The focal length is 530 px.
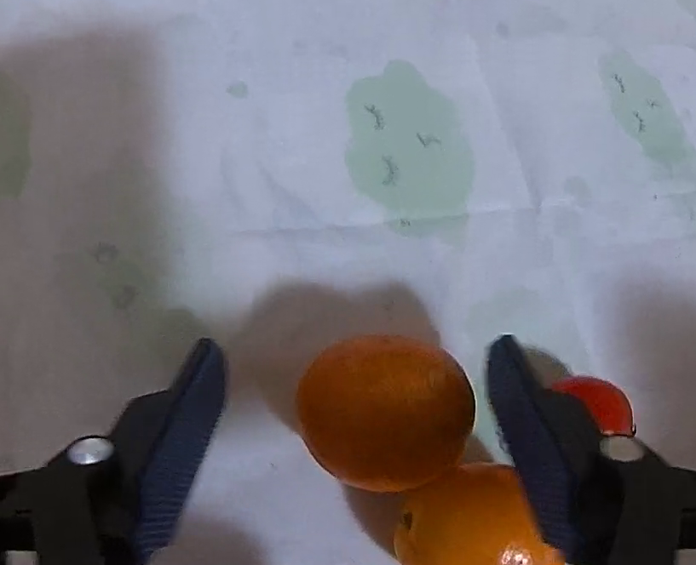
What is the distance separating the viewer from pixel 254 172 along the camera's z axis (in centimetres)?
15.5

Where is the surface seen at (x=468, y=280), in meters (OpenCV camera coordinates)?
(0.036, 0.000, 0.153)

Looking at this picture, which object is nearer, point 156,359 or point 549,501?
point 549,501

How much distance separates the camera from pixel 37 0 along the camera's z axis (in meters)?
0.170

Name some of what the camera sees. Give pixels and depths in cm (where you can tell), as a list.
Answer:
- orange (386, 412): 10.1 cm
- red tomato (596, 402)

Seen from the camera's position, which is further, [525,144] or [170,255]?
[525,144]

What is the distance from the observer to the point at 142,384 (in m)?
0.126

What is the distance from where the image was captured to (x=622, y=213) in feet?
0.570

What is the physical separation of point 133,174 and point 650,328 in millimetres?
175

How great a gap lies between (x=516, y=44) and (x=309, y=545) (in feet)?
0.665

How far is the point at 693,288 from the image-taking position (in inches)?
6.54

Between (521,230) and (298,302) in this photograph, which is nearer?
(298,302)

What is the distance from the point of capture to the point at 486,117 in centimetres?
18.0

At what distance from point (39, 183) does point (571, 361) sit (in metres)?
0.172

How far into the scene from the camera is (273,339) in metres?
0.137

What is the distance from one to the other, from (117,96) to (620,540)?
0.181 metres

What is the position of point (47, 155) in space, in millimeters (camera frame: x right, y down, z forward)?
(-97, -38, 145)

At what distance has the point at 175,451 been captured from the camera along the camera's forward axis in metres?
0.087
